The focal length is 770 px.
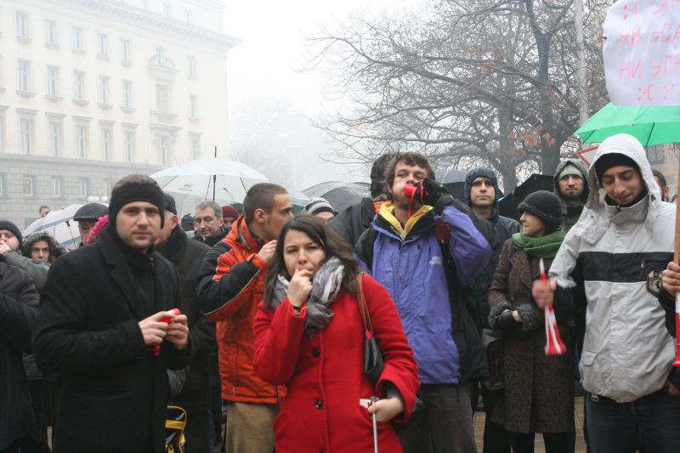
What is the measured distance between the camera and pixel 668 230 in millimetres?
3891

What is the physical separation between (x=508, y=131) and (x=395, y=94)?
3157mm

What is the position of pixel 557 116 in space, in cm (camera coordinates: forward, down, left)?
(1527, -218, -431)

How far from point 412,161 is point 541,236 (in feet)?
3.84

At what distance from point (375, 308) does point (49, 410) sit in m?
4.64

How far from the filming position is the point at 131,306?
12.0 ft

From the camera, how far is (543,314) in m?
4.92

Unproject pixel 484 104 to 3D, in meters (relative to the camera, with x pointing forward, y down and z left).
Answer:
(18.39, -2.92, -3.44)

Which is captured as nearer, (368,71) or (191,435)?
(191,435)

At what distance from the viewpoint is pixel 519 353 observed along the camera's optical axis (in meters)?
5.09

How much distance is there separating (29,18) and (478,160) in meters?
47.8

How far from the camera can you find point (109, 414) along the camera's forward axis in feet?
11.4

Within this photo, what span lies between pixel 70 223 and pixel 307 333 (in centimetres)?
831

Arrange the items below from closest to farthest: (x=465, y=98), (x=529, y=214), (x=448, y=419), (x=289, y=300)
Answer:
(x=289, y=300), (x=448, y=419), (x=529, y=214), (x=465, y=98)

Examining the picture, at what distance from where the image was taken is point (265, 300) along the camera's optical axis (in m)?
3.71

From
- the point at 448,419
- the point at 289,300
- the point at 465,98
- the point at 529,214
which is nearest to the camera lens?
the point at 289,300

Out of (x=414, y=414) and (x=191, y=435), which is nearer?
(x=414, y=414)

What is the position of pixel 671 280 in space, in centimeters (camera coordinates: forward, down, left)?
(359, 25, -155)

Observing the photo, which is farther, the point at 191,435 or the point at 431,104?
the point at 431,104

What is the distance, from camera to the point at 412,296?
4406 mm

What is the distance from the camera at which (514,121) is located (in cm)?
1590

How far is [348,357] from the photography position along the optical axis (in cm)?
347

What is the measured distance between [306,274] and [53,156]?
5834 centimetres
